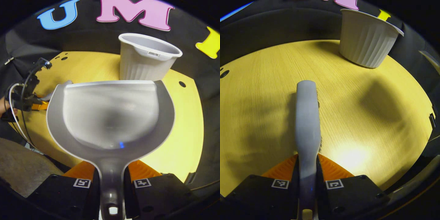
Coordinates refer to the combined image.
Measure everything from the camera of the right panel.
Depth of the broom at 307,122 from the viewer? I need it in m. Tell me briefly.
0.117 m from the camera.
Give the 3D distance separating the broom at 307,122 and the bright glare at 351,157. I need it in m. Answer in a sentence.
It comes to 0.109 m.
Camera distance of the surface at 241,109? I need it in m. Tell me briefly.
0.141 m.
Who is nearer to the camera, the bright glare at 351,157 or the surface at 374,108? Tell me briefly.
The bright glare at 351,157, I think.
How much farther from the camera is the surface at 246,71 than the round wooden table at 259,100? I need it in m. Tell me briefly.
Around 0.030 m deeper.
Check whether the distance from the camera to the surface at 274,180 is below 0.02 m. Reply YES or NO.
NO
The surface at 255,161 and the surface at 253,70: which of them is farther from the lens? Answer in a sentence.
That would be the surface at 253,70.
